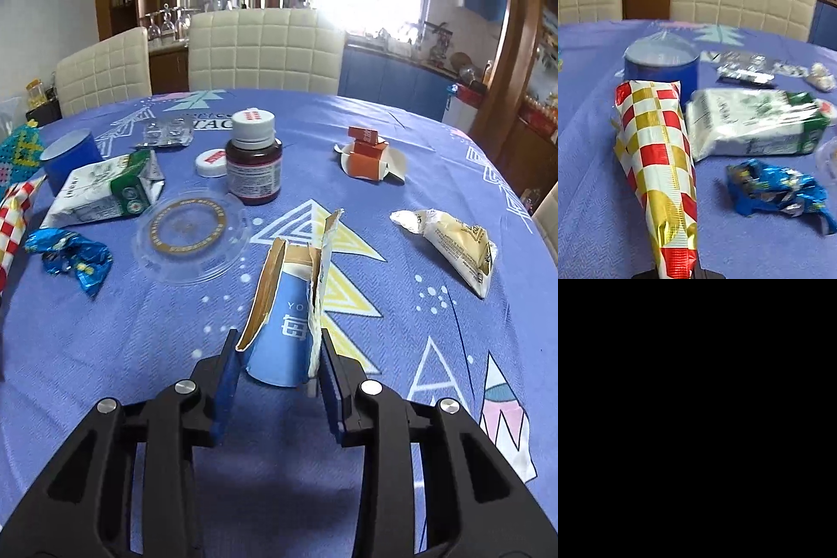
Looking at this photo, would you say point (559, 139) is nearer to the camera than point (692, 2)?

yes

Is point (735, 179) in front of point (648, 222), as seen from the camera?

no

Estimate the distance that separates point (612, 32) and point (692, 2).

They're about 0.299 m apart.

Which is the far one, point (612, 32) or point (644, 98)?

Point (612, 32), it's more distant.

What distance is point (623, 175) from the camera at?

Point (623, 175) sits about 0.182 m away.

